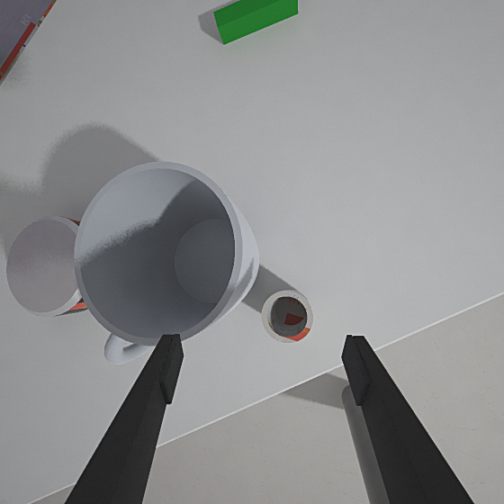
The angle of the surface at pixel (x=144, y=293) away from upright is 5°.
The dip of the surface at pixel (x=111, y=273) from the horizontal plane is 88°.
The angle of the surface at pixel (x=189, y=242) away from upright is 90°.
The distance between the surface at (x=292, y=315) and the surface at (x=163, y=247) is 116 mm.
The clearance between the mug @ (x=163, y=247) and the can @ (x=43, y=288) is 50 mm.
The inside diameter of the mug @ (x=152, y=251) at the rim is 87 mm.
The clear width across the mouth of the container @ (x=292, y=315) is 26 mm.
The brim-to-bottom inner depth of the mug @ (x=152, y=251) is 93 mm.
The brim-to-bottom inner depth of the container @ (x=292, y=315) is 37 mm.
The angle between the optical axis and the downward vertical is 12°.
